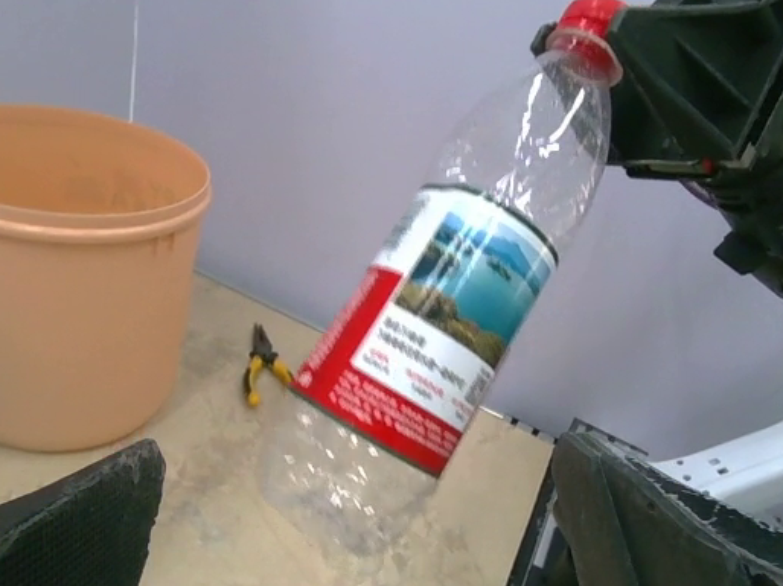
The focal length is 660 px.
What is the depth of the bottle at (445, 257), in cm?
23.0
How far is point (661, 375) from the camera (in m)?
0.772
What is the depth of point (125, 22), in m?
0.852
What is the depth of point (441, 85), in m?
0.733
